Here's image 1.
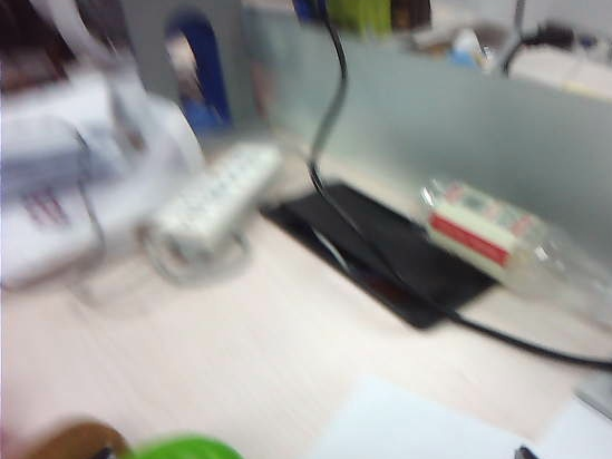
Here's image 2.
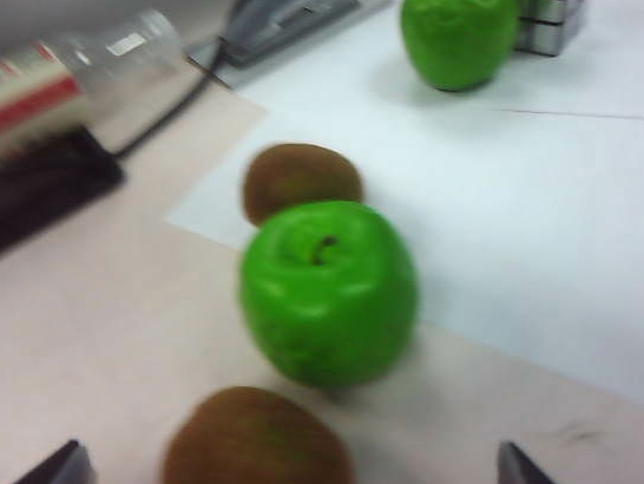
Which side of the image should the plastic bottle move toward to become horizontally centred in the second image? right
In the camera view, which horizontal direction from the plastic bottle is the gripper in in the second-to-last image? left
